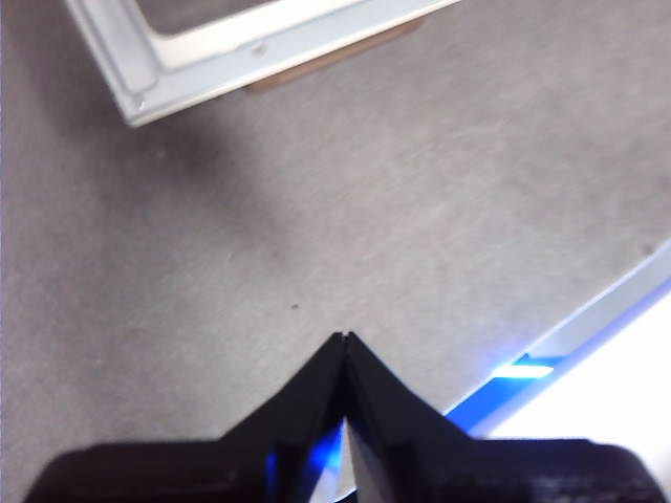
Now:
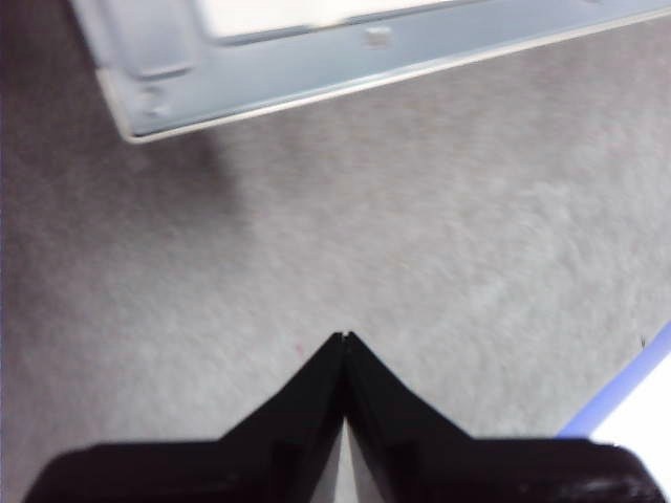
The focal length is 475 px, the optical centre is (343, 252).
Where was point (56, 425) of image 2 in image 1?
[131, 297]
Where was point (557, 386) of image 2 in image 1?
[536, 289]
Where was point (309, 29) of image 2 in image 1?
[220, 55]
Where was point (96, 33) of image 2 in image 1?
[112, 79]
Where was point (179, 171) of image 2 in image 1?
[186, 156]
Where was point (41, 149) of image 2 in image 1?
[115, 155]
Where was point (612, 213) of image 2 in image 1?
[562, 138]
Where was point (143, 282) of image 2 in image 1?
[171, 218]
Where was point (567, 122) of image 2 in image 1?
[485, 77]
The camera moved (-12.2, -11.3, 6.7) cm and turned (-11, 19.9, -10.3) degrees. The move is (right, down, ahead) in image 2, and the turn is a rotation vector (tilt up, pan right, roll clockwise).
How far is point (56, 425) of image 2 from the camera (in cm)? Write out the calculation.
Same point in image 1: (131, 297)
Lens distortion: small
Corrected for the turn = (131, 297) rotated by (11, -19.9, 10.3) degrees = (-115, 137)
Parallax in y = 137 − 425 = -288 px
Pixels from centre = 137 − 252 = -115 px
Depth = (focal length × move down − pixels from centre × move ahead) / parallax = (475 × (-11.3) − (-115) × 6.7) / (-288) = (-5367.5 − (-770.5)) / (-288) = -4597 / (-288) = 16.0 cm
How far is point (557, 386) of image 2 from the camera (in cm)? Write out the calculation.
Same point in image 1: (536, 289)
Lens distortion: small
Corrected for the turn = (536, 289) rotated by (11, -19.9, 10.3) degrees = (361, 215)
Parallax in x = 361 − 557 = -196 px
Pixels from centre = 361 − 343 = 18 px
Depth = (focal length × move right − pixels from centre × move ahead) / parallax = (475 × (-12.2) − 18 × 6.7) / (-196) = (-5795 − 120.6) / (-196) = -5915.6 / (-196) = 30.2 cm
